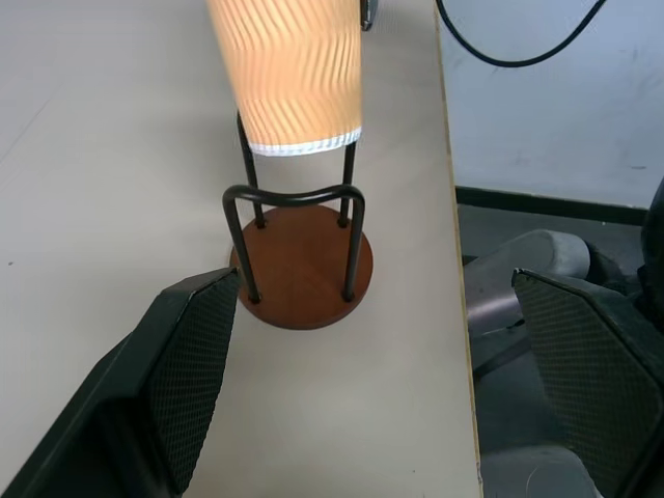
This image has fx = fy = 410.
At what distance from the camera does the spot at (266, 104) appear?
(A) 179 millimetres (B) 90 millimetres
(A) 179 millimetres
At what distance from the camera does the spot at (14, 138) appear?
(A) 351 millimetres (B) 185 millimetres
(A) 351 millimetres
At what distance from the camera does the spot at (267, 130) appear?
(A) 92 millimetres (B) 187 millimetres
(B) 187 millimetres
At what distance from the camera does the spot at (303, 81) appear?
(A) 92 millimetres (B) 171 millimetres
(B) 171 millimetres
